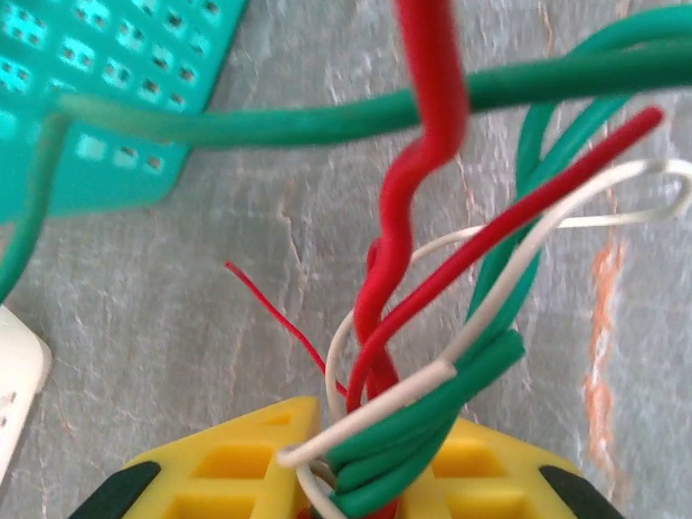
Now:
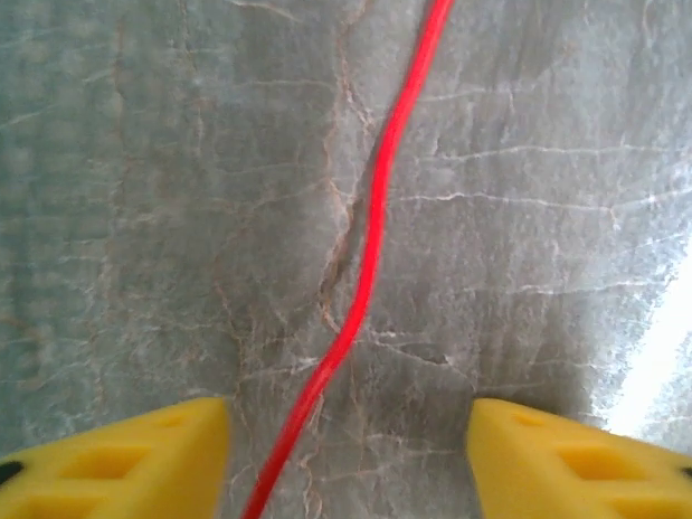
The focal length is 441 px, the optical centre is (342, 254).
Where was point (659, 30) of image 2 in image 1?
out of view
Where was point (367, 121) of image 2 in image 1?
out of view
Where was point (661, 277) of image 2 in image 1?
out of view
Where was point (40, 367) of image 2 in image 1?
[354, 16]
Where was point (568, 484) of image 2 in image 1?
on the gripper
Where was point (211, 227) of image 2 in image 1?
out of view
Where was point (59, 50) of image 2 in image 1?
out of view
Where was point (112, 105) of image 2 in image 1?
out of view
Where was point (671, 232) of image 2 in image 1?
out of view
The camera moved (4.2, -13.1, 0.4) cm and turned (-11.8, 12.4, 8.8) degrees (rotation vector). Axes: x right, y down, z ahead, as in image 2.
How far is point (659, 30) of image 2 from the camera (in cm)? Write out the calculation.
In image 1: out of view, so can't triangulate
Depth by eye ≈ 7.4 cm
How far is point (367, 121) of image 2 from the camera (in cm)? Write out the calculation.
In image 1: out of view, so can't triangulate
Depth by eye ≈ 8.7 cm
